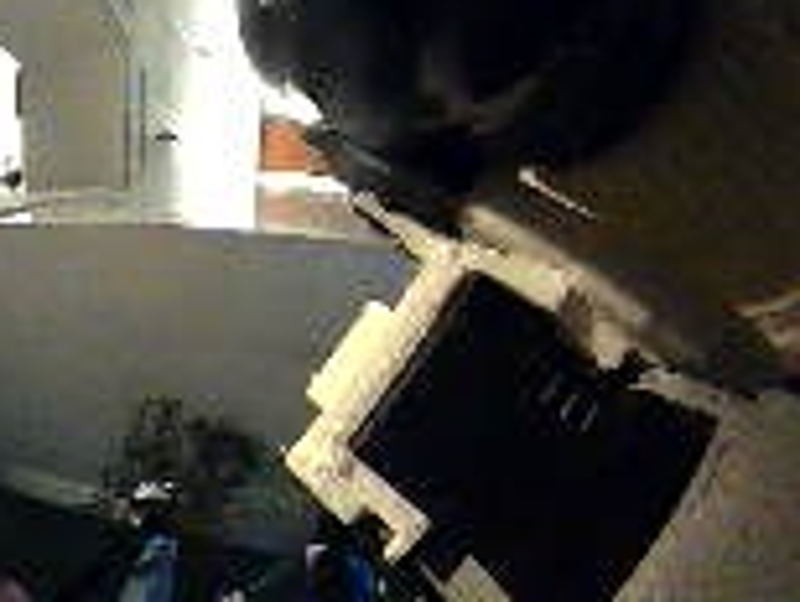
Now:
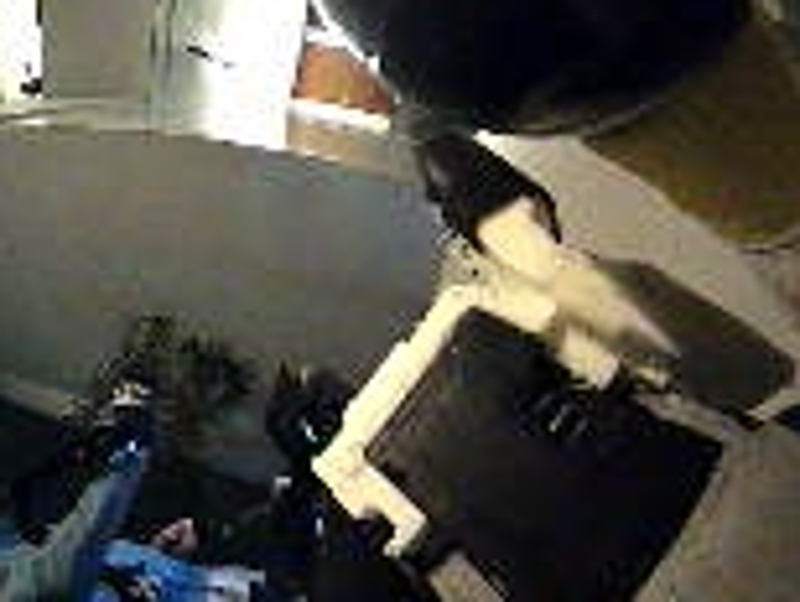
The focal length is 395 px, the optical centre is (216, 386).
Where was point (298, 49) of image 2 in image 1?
[259, 125]
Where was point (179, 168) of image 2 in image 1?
[172, 256]
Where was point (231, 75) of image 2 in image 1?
[200, 157]
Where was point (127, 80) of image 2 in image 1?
[103, 169]
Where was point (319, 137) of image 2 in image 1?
[286, 208]
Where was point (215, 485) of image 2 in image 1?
[228, 557]
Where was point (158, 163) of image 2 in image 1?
[151, 252]
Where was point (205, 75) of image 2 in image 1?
[176, 158]
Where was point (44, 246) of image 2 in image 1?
[42, 337]
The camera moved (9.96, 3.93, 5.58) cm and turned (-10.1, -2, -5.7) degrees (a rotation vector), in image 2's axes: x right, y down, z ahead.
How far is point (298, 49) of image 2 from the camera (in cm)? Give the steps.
Same point in image 1: (259, 125)
Lens distortion: too large to triangulate
Estimated depth ≈ 383.8 cm
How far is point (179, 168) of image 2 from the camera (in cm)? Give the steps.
Same point in image 1: (172, 256)
Lens distortion: too large to triangulate
Estimated depth ≈ 173.7 cm
